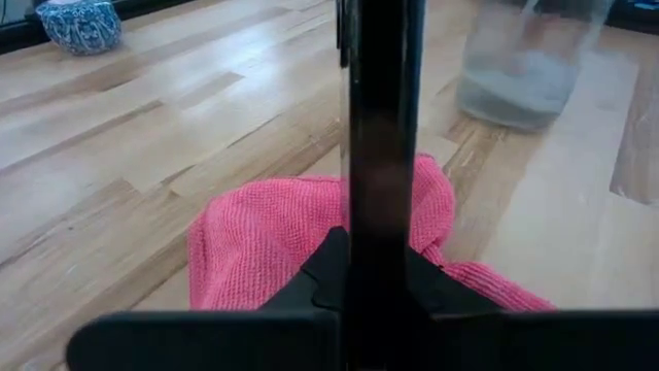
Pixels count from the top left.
what is distance of the point at column 299, row 143 to the camera
In cm, please. Leave out the unit.
23.7
what is distance of the dark vertical bar at column 382, row 124 to the camera
In cm, please. Leave out the unit.
6.2
what is distance of the point at column 32, row 79 to the camera
In cm, please. Leave out the unit.
29.4
what is distance of the point at column 90, row 23 to the camera
In cm, please. Leave out the unit.
30.9
what is distance of the point at column 443, row 74 to the camera
In cm, please. Leave out the unit.
31.4
what is distance of the point at column 366, row 167 to the camera
In cm, please. Leave out the unit.
6.5
Please determine how far apart the dark vertical bar at column 382, row 124 and the point at column 90, row 23 are. In cm, please. Leave out the unit.
37.1
What is the distance between the camera and the point at column 482, row 160 in cm? Leave out the unit.
22.8
